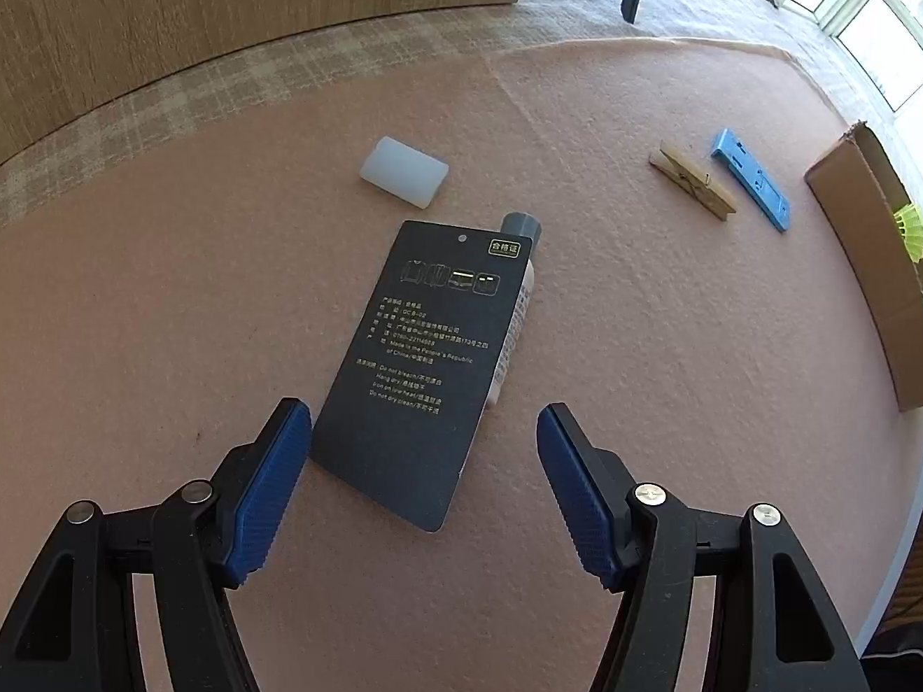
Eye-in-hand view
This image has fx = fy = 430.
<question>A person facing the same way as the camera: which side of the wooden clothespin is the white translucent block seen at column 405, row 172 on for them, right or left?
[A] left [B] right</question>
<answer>[A]</answer>
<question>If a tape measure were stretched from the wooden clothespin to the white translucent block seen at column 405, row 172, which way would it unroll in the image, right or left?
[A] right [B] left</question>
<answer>[B]</answer>
